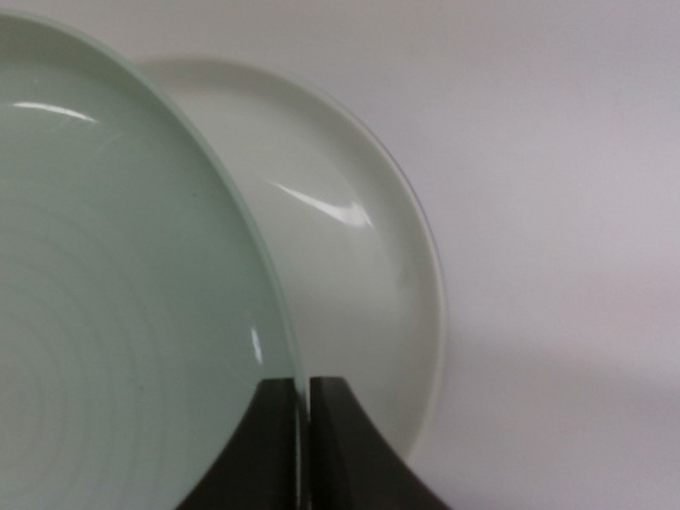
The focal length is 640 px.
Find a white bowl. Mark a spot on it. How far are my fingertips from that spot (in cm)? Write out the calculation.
Where the fingertips would meet: pixel (311, 431), depth: about 11.9 cm
White bowl: pixel (374, 269), depth: about 21.8 cm
Ahead = object depth - fingertip depth = 21.8 - 11.9 = 9.9 cm
Right of the fingertips: about 2.8 cm
Down from the fingertips: about -2.8 cm
Straight-line distance = sqrt(ahead^2 + right^2 + down^2) = sqrt(9.9^2 + 2.8^2 + (-2.8)^2) = 10.7 cm
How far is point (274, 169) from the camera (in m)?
0.227
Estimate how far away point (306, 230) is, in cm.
22.5
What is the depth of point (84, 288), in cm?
17.8
